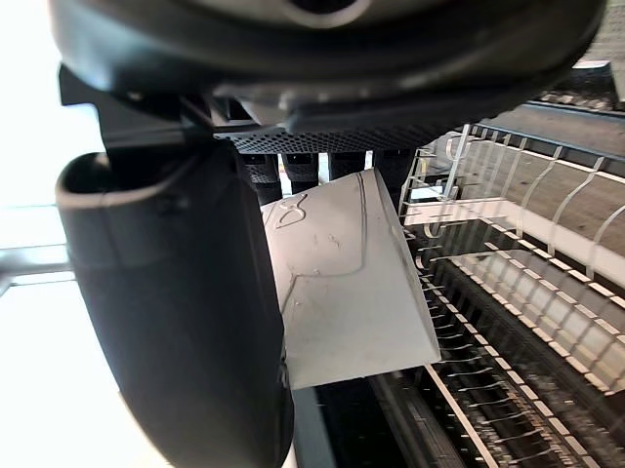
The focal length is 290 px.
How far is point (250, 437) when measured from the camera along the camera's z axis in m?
0.060

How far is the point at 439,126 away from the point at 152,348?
2.84 inches

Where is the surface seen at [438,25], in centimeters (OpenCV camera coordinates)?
(1.7, -2.9, 4.0)

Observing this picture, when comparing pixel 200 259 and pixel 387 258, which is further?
pixel 387 258

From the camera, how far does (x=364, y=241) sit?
0.087 m

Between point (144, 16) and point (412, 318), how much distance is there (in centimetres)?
8.3

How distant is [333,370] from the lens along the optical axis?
8.1 cm

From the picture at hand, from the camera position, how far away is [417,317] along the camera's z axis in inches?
3.20

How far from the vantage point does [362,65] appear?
0.043 meters

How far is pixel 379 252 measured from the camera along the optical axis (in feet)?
0.281

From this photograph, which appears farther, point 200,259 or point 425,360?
point 425,360

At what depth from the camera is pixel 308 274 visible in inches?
3.46

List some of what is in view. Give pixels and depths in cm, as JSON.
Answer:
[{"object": "cup", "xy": [341, 283], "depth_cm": 8.5}]

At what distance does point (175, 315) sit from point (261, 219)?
2.6 cm

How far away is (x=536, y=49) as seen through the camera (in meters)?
0.043

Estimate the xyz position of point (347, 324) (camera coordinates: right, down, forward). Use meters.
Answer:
(0.008, 0.024, 0.083)

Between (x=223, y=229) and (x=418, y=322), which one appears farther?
(x=418, y=322)

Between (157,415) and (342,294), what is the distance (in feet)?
0.164
